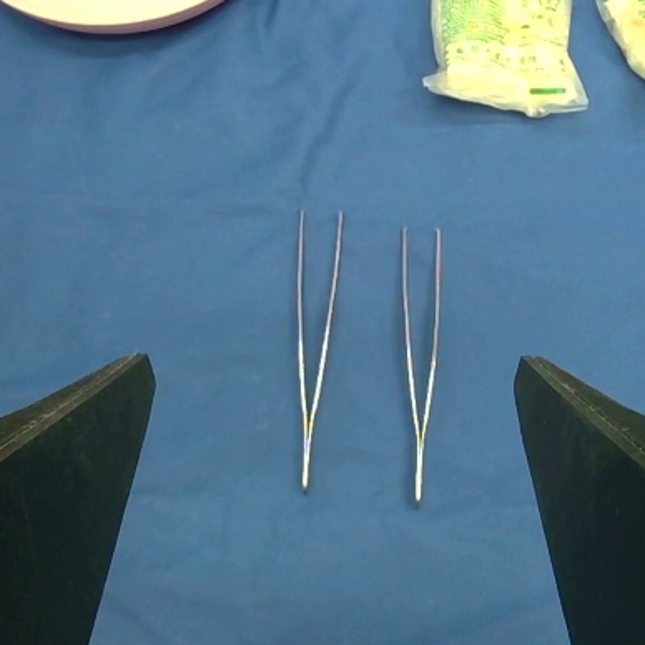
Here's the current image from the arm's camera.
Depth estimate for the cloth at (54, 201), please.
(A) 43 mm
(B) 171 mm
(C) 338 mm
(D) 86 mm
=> C
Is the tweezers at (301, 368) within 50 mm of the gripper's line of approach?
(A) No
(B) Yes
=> A
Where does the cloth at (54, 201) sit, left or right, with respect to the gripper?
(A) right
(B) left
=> B
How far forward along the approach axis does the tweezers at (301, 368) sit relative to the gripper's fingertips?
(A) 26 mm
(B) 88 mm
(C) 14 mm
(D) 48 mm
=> B
